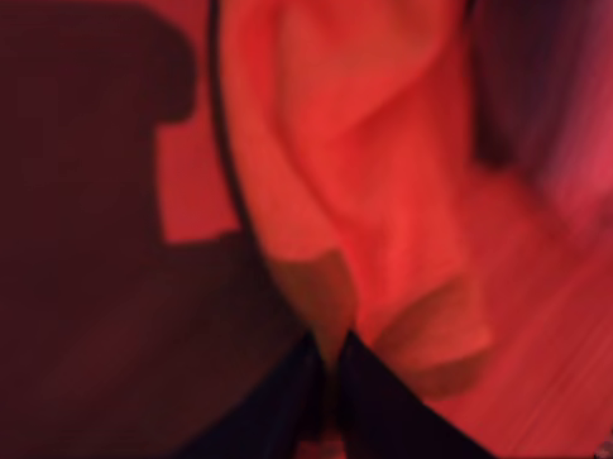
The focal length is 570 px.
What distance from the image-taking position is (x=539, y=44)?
6.25 inches

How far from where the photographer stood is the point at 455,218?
6.31 inches

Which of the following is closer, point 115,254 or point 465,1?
point 115,254

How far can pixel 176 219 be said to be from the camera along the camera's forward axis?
0.142 m

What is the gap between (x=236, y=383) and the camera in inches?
5.71

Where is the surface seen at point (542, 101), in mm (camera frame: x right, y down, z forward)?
(65, -35, 157)

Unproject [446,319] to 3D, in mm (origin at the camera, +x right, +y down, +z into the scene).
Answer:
(38, 24, 156)

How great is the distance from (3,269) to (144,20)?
0.225 feet

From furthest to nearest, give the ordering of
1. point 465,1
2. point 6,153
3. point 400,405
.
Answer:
point 465,1 > point 6,153 > point 400,405

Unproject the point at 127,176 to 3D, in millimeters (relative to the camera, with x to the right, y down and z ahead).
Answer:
(-44, -13, 139)

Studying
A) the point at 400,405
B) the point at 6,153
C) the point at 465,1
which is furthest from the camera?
the point at 465,1

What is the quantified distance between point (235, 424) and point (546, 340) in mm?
123

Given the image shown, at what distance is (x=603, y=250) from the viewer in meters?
0.188

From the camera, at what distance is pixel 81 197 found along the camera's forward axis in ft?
0.443

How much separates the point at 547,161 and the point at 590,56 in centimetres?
2.9

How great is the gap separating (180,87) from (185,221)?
0.112 feet

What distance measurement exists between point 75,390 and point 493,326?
114 millimetres

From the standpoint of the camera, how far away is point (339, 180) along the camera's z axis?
139mm

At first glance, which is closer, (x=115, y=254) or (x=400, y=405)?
(x=400, y=405)

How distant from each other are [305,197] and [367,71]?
0.038 meters

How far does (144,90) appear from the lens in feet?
0.466

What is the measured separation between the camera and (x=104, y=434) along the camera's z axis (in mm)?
133

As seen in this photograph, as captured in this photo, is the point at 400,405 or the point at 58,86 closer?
the point at 400,405
